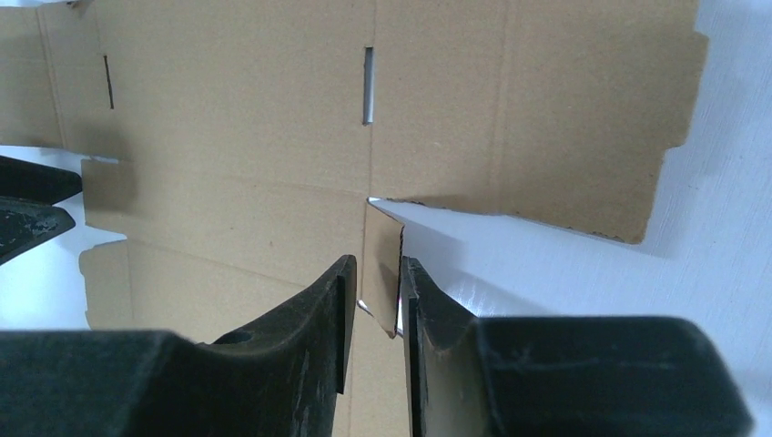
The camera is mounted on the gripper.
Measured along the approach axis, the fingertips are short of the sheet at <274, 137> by 0.063m.
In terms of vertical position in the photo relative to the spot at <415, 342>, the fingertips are further up.
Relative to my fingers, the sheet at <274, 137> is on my left.
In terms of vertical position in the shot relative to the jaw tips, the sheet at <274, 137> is further up.
